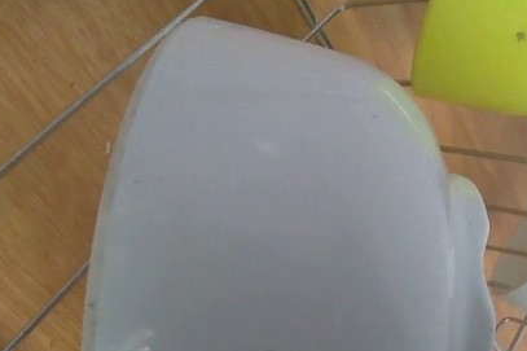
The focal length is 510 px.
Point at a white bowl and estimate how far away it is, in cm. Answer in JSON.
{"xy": [289, 327], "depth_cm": 7.2}
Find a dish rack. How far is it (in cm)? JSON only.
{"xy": [515, 328], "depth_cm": 33.9}
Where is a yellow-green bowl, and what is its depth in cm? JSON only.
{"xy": [522, 17], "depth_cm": 13.6}
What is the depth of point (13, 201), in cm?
14.3
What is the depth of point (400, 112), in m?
0.089
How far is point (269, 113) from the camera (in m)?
0.078
